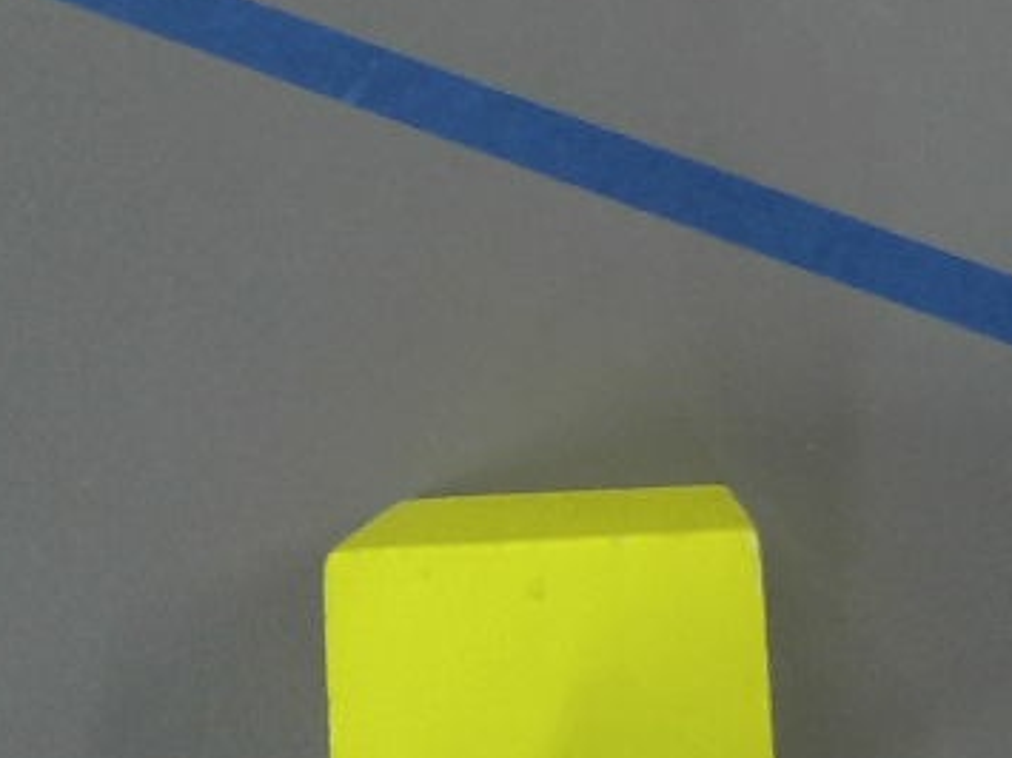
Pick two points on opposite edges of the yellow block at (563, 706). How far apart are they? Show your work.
True size: about 4.9 cm
Edges: (332, 716), (768, 698)
Size in the image = sqrt((768 - 332)^2 + (716 - 698)^2) = 436 px
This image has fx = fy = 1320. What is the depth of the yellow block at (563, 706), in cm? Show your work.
Distance = focal length * true size / size in the image = 1320 * 4.9 / 436 = 14.8 cm
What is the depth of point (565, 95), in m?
0.204
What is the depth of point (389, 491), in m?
0.201
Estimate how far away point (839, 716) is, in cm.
19.8
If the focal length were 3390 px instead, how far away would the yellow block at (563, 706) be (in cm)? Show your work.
Distance = focal length * true size / size in the image = 3390 * 4.9 / 436 = 38.1 cm
